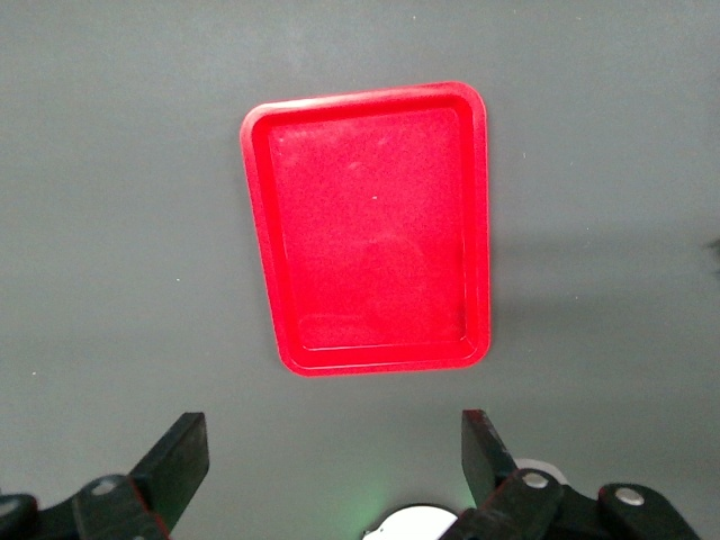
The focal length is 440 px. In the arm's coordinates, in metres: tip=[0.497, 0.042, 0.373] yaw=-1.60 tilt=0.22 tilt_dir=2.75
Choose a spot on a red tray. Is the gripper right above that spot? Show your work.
Red tray: pixel (371, 225)
Where the gripper would land: (379, 237)
Error right in the picture ≈ -0.008 m
Error up in the picture ≈ 0.014 m
Picture right, in the arm's axes = (cos(yaw), sin(yaw)) = (cos(-1.60), sin(-1.60)) = (-0.029, -1.000)
Picture up, in the arm's axes = (-sin(yaw), cos(yaw)) = (1.000, -0.029)
Move = error right × picture right + error up × picture up = -0.008 × (-0.029, -1.000) + 0.014 × (1.000, -0.029) = (0.014, 0.008) m
Target = tip + move = (0.497, 0.042) + (0.014, 0.008) = (0.511, 0.050) m
Length of the move = √(0.014² + 0.008²) = 0.016 m
Lined up (within 0.02 m)? 0.016 < 0.02, so yes
